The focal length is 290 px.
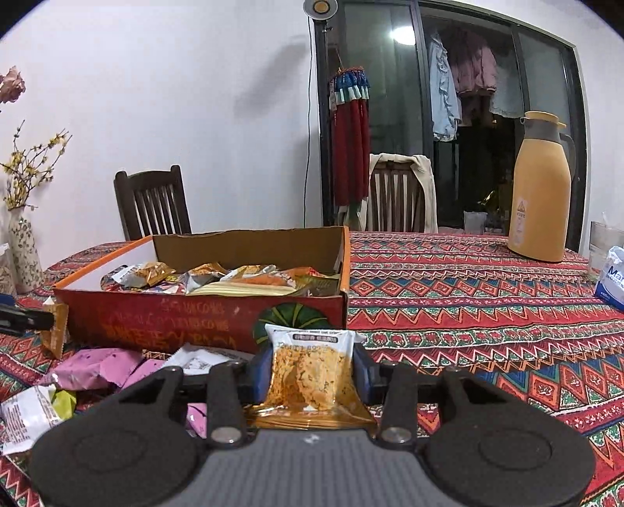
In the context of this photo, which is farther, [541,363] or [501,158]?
[501,158]

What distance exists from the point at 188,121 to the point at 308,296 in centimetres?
146.0

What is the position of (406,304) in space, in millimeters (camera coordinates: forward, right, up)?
(327, 110, -27)

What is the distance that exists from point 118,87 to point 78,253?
61.8 cm

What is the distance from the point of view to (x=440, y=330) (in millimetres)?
270

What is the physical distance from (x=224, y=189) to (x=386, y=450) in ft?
6.09

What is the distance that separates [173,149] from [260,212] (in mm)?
871

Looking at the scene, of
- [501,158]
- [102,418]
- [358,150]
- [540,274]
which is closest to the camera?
[102,418]

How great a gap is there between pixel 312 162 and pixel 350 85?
649 millimetres

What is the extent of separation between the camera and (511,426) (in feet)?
0.16

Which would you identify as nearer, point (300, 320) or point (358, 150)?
point (300, 320)

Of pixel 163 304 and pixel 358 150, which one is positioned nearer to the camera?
pixel 163 304

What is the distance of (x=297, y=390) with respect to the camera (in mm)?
110

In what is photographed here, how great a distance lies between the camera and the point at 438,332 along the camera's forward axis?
0.27 meters

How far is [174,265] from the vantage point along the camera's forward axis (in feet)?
1.47

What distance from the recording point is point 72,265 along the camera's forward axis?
0.56 meters

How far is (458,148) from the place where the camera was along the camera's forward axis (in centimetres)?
293.4

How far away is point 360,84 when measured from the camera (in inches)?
49.21

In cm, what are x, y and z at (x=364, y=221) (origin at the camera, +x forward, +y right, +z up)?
(153.9, 27.6, 32.4)

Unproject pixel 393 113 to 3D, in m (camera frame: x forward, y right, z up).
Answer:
(1.742, 0.564, 1.180)

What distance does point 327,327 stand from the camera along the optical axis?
0.20 m

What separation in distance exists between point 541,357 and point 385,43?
226.3 centimetres

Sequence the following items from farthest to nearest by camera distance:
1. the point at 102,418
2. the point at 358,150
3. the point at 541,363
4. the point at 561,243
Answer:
the point at 358,150 → the point at 561,243 → the point at 541,363 → the point at 102,418
